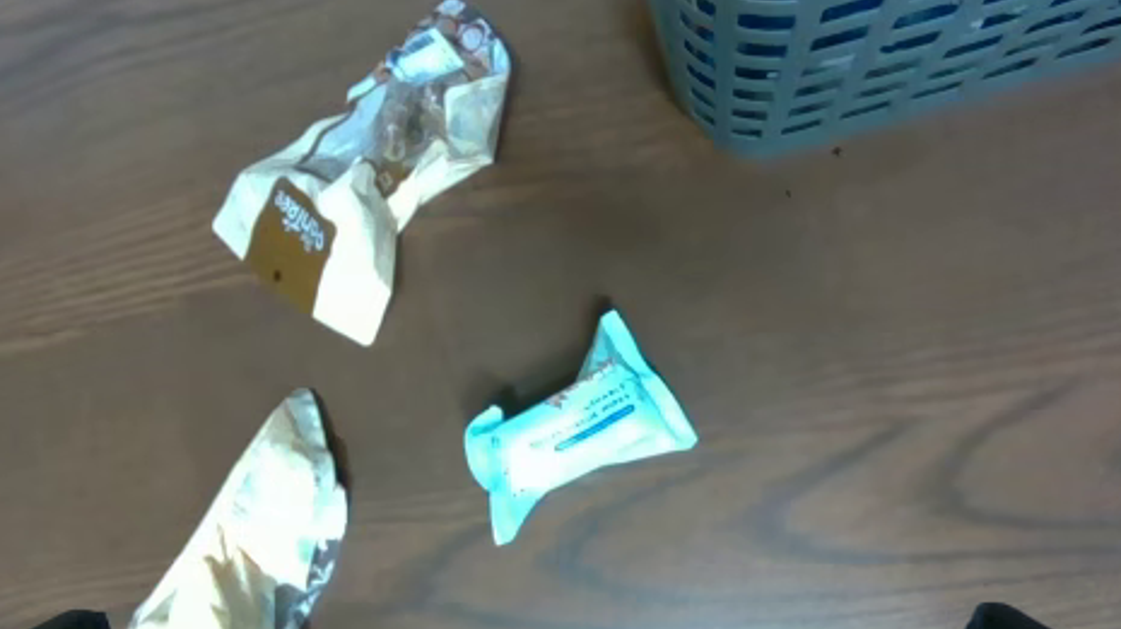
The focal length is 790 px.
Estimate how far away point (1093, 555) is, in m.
0.395
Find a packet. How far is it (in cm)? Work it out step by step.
Location: (613, 420)
Endpoints: (472, 472), (656, 376)
Size in pixels = sqrt((656 - 472)^2 + (472 - 376)^2) = 208 px
True size ≈ 11.4 cm
Distance from the camera = focal length * true size / size in pixels = 790 * 11.4 / 208 = 43.3 cm
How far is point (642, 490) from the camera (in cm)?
44.6
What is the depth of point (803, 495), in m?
0.428
